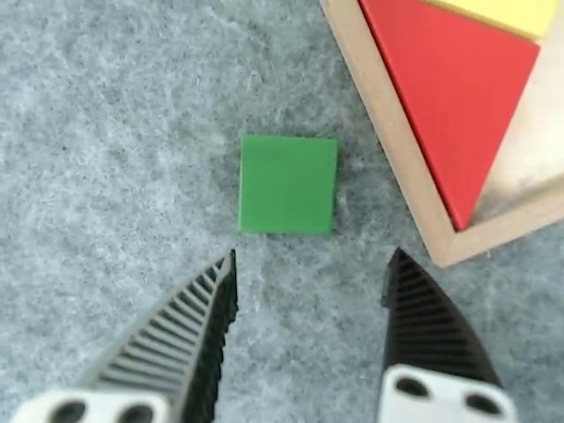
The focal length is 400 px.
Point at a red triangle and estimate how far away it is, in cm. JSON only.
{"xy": [449, 88], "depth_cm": 13.0}
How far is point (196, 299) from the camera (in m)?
0.10
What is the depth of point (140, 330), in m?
0.09
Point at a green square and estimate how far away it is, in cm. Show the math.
Pixel: (288, 184)
Endpoints: (286, 233), (289, 137)
Apparent size = sqrt((289 - 286)^2 + (233 - 137)^2) = 96 px
Physical size: about 3.2 cm
Distance from the camera = focal length * physical size / apparent size = 400 * 3.2 / 96 = 13.3 cm
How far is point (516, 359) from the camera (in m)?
0.15
